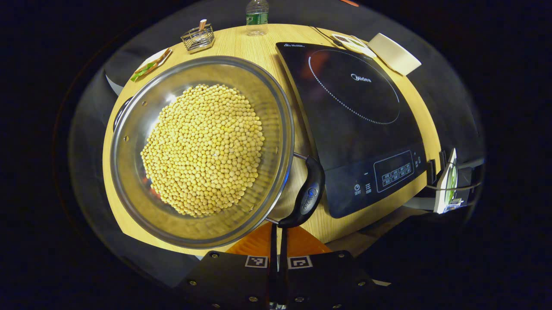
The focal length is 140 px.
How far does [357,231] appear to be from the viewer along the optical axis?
0.166m

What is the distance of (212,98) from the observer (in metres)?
0.162

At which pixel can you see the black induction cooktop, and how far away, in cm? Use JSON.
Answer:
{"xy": [353, 120], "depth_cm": 13.8}

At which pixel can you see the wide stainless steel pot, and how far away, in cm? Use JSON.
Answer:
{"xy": [202, 150], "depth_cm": 15.7}

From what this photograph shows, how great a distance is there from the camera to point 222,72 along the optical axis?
0.465 ft

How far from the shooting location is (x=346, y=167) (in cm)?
13.0

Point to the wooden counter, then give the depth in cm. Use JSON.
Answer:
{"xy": [345, 227], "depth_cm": 16.7}

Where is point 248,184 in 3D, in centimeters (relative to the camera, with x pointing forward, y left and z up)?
(15.9, 3.2, -3.7)

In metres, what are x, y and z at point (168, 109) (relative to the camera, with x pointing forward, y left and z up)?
(0.152, 0.164, 0.084)

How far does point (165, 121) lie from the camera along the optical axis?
0.497 ft

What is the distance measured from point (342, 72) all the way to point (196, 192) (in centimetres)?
28.1

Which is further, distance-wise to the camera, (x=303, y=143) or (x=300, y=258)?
(x=303, y=143)

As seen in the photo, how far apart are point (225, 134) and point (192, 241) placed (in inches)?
5.87

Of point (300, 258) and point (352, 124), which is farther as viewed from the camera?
point (352, 124)

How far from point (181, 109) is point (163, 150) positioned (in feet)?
0.243

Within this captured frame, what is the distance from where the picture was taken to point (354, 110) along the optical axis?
141 mm

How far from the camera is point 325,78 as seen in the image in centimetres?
14.7

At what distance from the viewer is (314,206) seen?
105mm

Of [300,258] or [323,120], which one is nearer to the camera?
[300,258]

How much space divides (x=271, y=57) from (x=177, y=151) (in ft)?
0.837
